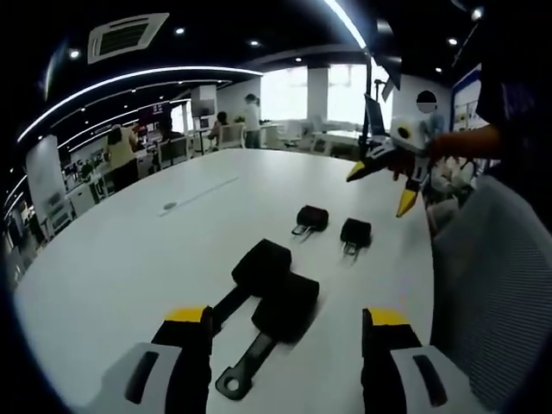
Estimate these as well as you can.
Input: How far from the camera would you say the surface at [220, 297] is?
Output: 8 inches.
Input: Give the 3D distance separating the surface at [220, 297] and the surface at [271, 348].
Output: 4 inches.
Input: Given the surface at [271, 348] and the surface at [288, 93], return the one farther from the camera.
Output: The surface at [288, 93].
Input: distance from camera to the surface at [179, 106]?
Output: 166 inches.
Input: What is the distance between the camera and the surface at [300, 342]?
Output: 7 inches.
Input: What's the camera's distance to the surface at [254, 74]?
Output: 154 inches.
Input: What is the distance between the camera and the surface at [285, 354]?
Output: 6 inches.
